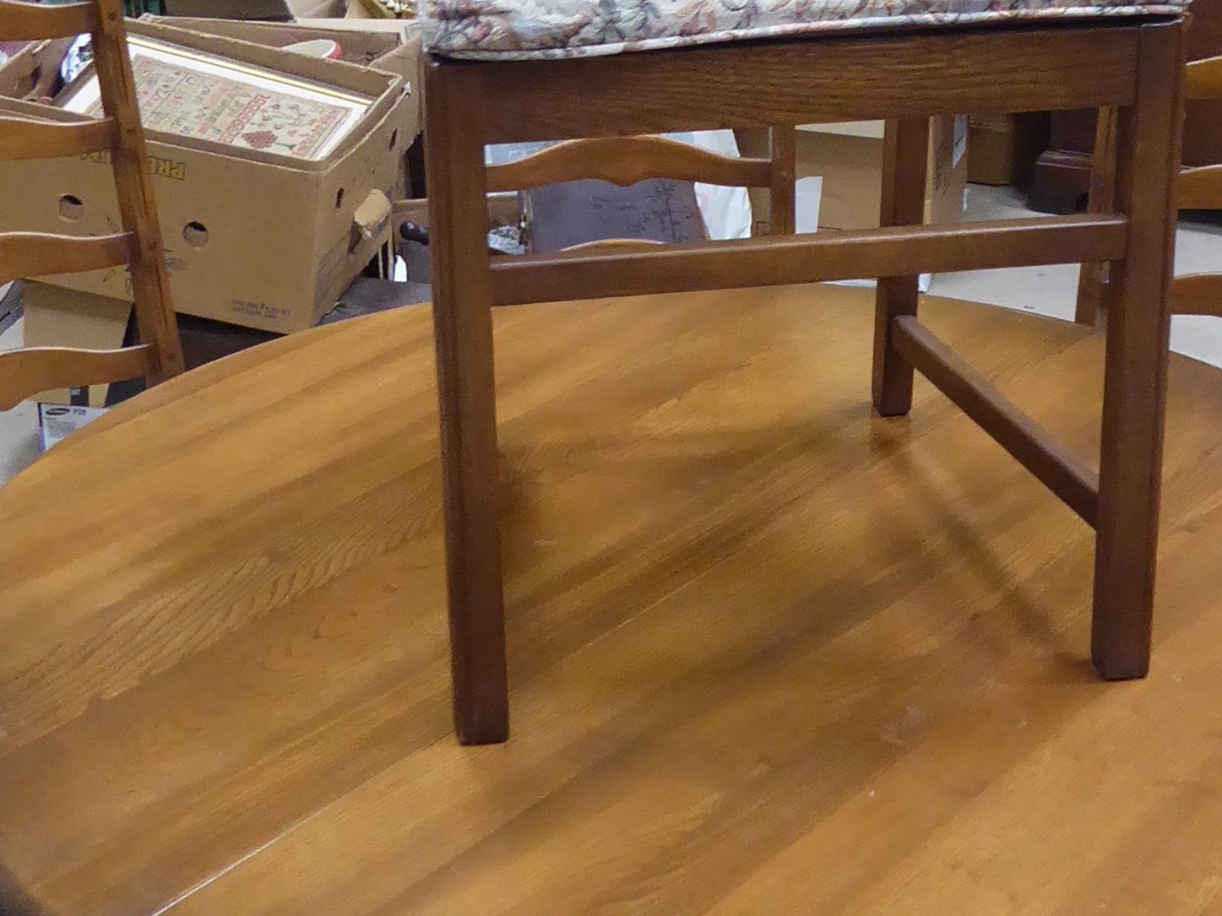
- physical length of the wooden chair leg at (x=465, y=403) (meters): 0.39
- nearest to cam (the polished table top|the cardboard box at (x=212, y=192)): polished table top
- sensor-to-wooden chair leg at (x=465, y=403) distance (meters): 1.78
